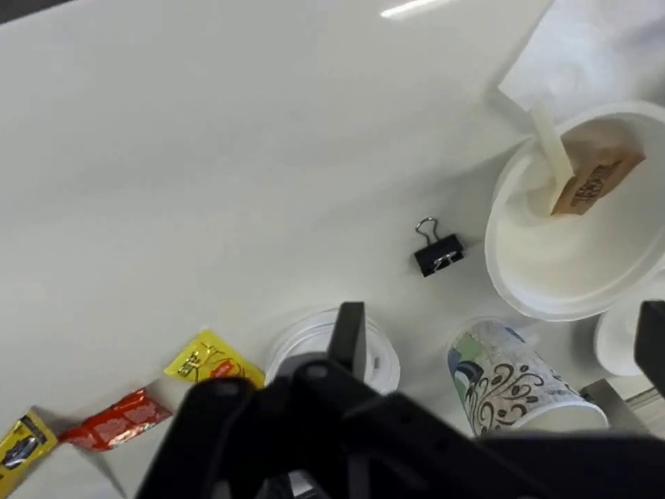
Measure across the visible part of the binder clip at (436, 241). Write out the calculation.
Physical size ≈ 3.0 cm
Edges: (414, 253), (452, 234)
Apparent size = √((452 - 414)² + (253 - 234)²) = 42 px
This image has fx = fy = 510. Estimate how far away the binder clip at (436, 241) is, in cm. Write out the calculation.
Distance = focal length × physical size / apparent size = 510 × 3.0 / 42 = 36.4 cm
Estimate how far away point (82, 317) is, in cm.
31.3
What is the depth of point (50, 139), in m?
0.263
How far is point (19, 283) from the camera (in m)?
0.293
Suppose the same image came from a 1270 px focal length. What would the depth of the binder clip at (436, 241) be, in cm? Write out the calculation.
Distance = focal length × physical size / apparent size = 1270 × 3.0 / 42 = 90.7 cm
